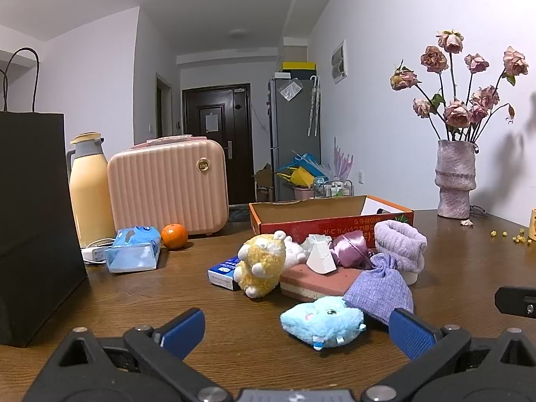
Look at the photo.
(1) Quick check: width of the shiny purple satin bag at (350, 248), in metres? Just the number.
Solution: 0.05
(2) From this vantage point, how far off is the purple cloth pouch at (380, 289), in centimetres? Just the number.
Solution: 32
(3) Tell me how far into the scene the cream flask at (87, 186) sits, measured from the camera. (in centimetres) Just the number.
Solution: 59
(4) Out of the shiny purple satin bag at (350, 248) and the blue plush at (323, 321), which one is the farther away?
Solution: shiny purple satin bag
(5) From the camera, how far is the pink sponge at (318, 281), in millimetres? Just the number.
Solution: 381
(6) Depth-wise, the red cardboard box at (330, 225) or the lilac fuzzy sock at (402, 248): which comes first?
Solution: lilac fuzzy sock
